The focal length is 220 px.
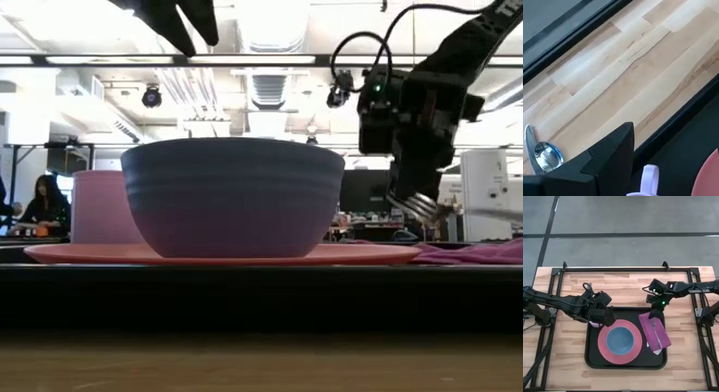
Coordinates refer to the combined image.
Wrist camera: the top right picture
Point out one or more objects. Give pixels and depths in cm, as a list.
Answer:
- spoon (539, 152): 36.2 cm
- lilac cup (649, 192): 24.9 cm

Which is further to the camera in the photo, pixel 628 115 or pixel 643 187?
pixel 628 115

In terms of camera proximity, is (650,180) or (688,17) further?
(688,17)

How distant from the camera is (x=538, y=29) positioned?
1.858 metres

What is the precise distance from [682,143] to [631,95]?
0.415 ft

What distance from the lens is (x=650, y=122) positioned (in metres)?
0.367

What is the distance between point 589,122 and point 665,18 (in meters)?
0.264

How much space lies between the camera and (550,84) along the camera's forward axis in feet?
1.495

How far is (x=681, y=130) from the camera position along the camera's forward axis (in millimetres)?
343

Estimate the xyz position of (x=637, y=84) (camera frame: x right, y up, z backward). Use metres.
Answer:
(0.031, 0.025, -0.402)

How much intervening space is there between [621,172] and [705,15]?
429 mm

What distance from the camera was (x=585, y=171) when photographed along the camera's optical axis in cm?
6.3

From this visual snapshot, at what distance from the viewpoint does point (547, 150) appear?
0.361 meters

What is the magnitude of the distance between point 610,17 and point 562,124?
0.251 meters

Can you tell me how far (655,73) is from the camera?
1.314ft

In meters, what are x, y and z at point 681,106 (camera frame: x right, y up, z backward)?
(0.104, -0.014, -0.362)

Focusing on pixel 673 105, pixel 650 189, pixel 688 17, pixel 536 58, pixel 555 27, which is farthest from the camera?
pixel 555 27

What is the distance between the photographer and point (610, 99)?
0.405 meters
